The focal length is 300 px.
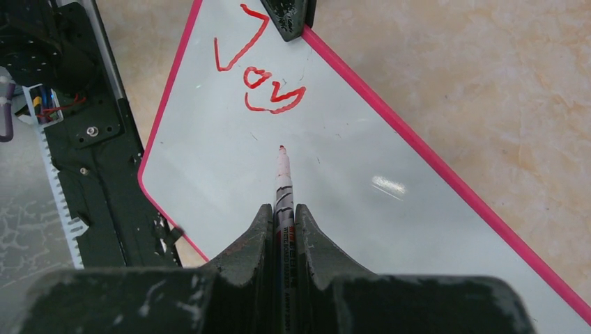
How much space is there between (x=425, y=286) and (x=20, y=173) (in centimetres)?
53.3

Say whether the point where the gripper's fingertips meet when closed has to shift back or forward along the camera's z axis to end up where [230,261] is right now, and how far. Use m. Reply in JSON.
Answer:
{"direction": "back", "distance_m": 0.070}

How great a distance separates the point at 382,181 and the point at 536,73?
34.6 cm

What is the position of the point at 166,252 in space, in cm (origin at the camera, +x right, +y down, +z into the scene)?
(-16.8, 10.7, 38.7)

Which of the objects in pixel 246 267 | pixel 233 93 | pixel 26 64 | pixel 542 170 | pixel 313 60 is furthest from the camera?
pixel 542 170

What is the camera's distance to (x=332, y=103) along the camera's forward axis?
0.612 ft

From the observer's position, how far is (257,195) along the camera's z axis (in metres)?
0.258

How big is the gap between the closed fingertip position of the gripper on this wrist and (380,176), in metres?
0.073

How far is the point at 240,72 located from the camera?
0.210 m

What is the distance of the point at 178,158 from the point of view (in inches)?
11.32

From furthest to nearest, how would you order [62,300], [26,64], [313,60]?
1. [26,64]
2. [313,60]
3. [62,300]

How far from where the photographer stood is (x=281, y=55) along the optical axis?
19.0cm

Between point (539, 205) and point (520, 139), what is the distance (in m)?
0.085

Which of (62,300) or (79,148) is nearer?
(62,300)

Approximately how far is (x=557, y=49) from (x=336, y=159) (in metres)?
0.390

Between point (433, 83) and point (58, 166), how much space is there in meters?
0.509

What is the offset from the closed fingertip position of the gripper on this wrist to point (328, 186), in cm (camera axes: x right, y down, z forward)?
(2.7, -0.8, 6.8)

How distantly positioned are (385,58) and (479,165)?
0.182 meters

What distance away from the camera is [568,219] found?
1.209 ft

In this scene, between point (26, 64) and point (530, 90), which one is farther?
point (530, 90)

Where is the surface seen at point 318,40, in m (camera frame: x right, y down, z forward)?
(0.013, -0.075, 0.175)

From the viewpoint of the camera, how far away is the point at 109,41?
0.418m

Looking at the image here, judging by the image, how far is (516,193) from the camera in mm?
374

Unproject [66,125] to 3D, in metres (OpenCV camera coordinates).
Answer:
(-0.307, -0.058, 0.398)

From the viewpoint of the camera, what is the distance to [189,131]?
0.860 feet

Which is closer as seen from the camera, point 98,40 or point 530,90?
point 530,90

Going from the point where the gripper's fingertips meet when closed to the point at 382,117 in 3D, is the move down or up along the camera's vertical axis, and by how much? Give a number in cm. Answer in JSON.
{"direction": "up", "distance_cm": 5.0}
